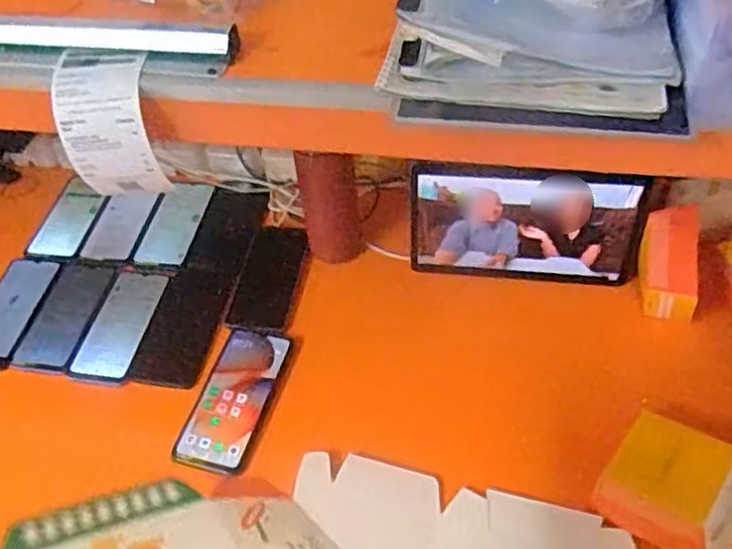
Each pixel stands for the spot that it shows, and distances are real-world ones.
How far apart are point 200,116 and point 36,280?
1.353ft

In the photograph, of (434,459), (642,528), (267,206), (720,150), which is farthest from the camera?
(267,206)

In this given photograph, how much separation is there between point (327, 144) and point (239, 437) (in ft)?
1.06

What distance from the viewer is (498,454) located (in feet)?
2.30

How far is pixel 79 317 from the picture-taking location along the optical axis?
2.752 ft

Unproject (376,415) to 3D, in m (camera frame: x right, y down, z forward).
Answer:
(0.011, 0.148, 0.745)

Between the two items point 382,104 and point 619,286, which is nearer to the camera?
point 382,104

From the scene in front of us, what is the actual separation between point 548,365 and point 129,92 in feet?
1.70

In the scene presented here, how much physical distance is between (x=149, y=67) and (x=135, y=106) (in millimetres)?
37

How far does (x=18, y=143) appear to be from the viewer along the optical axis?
38.57 inches

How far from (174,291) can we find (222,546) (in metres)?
0.54

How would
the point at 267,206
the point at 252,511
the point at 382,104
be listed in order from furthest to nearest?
the point at 267,206 → the point at 382,104 → the point at 252,511

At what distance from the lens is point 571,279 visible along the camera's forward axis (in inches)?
33.19

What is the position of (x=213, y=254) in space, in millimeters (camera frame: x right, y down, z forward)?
(-195, -25, 896)

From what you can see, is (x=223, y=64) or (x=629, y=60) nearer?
(x=629, y=60)

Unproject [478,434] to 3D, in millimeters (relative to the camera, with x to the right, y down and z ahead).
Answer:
(113, 160, 717)

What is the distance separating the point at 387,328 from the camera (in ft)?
2.75

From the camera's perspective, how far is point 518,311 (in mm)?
842

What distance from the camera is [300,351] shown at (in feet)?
2.60

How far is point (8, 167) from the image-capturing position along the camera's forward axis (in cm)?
98.4

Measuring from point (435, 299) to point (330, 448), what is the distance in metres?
0.23

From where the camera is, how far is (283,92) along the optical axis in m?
0.58

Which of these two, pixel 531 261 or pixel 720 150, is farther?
pixel 531 261
